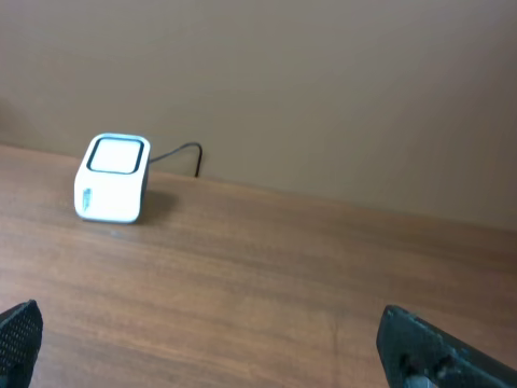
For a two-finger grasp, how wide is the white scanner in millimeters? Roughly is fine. 94 mm.
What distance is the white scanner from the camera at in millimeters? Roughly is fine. 467 mm.
